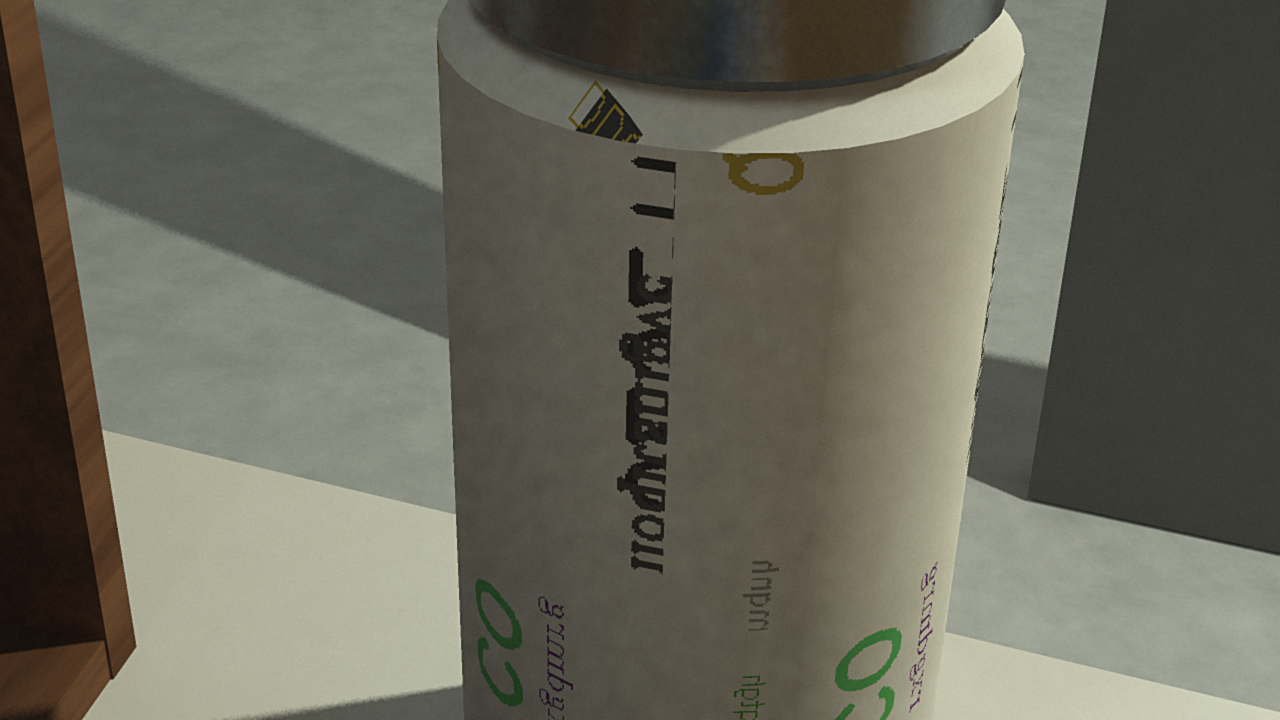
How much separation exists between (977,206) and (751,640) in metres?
0.062

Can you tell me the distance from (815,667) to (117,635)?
139mm

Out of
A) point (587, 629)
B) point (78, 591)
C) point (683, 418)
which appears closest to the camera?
point (683, 418)

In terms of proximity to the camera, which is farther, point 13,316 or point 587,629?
point 13,316

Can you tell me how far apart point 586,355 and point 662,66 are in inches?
1.48

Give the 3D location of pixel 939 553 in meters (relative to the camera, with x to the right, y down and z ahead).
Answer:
(0.040, 0.026, 0.251)

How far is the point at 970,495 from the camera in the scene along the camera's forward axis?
1682 millimetres

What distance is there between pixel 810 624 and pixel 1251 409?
140.3cm

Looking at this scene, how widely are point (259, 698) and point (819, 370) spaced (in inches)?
5.74

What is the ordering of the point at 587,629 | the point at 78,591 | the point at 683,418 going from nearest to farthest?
the point at 683,418
the point at 587,629
the point at 78,591

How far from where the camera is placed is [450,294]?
24.2 cm

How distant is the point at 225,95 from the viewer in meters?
2.385

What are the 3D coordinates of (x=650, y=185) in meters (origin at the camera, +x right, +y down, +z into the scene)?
(0.001, -0.019, 0.205)

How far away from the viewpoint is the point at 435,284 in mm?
1986

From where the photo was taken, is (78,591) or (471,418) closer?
(471,418)

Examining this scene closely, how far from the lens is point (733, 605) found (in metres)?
0.235

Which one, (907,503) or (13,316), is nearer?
(907,503)

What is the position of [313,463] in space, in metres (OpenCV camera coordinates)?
(-0.297, 0.094, 1.704)

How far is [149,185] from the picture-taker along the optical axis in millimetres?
2168

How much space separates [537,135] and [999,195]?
5.9cm

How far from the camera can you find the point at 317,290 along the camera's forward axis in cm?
197.0

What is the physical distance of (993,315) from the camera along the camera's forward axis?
1954 millimetres

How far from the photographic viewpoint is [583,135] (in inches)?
8.09
